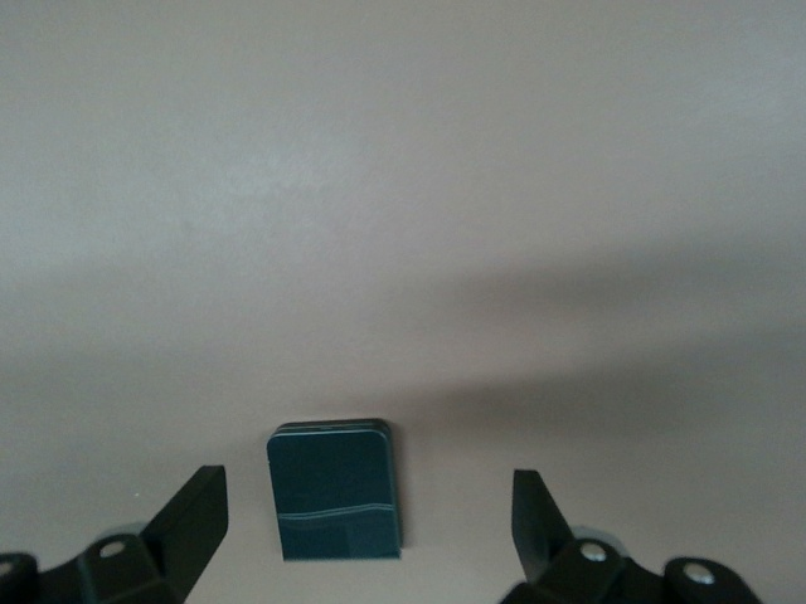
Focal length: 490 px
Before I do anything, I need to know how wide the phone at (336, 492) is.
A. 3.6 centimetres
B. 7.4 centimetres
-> B.
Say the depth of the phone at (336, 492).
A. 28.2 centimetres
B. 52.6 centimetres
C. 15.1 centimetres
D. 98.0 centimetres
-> A.
